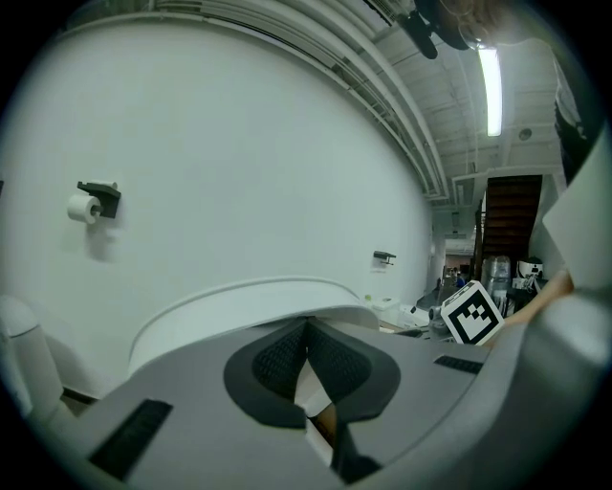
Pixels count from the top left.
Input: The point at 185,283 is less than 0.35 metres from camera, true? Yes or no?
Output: No
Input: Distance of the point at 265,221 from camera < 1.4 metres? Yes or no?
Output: Yes
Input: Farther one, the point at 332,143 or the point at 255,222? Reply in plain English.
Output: I think the point at 332,143.
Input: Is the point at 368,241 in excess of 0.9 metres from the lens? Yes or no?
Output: Yes
